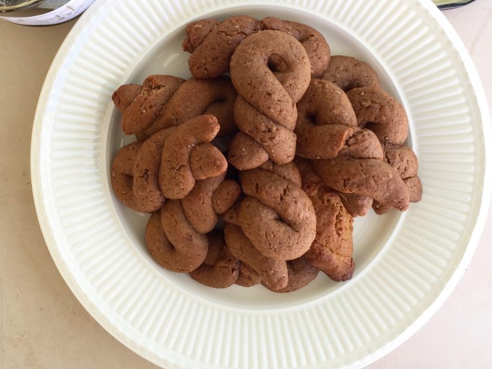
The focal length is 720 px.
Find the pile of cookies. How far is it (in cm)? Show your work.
Position in the image: (262, 156)
Edges: (114, 169), (405, 145)
Span in the image = sqrt((405 - 114)^2 + (169 - 145)^2) = 292 px
Real span ≈ 15.0 cm
Depth = focal length * real span / span in the image = 720 * 15.0 / 292 = 37.0 cm
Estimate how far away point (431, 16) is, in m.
0.393
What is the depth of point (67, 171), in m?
0.394
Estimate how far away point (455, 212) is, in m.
0.398
